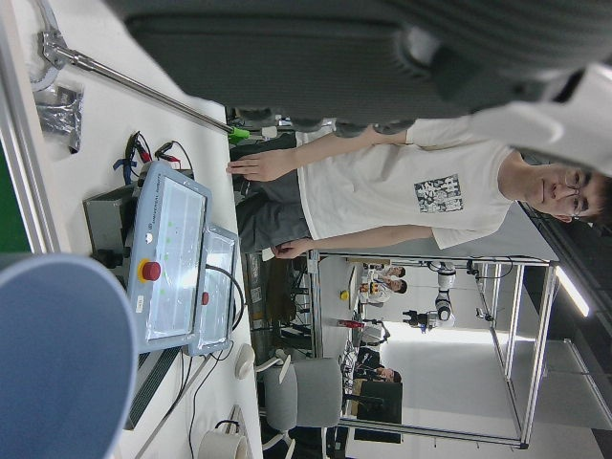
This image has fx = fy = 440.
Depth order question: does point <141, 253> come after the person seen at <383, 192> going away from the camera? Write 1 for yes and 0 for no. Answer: 0
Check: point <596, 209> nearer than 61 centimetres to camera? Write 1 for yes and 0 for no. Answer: 0
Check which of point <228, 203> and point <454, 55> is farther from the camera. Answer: point <228, 203>
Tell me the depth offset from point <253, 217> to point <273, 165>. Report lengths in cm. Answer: approximately -26 centimetres
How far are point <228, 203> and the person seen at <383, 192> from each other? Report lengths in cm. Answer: approximately 42 centimetres
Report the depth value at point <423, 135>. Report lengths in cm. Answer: approximately 113 centimetres
